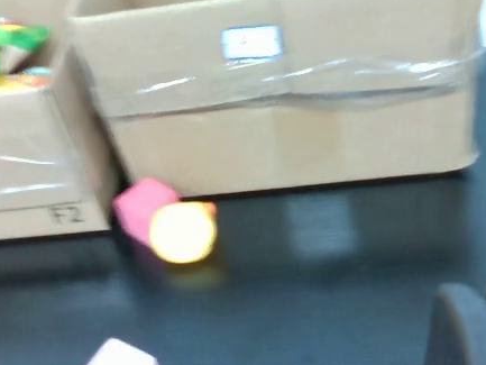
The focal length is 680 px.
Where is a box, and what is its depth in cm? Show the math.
Pixel: (284, 42)
Opposite edges: (80, 54), (477, 16)
Span in the image = sqrt((477 - 80)^2 + (54 - 16)^2) = 399 px
True span: about 27.4 cm
Distance = focal length * true span / span in the image = 680 * 27.4 / 399 = 46.7 cm
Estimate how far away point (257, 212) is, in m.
0.559
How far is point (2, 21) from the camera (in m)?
0.659
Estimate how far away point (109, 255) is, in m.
0.554
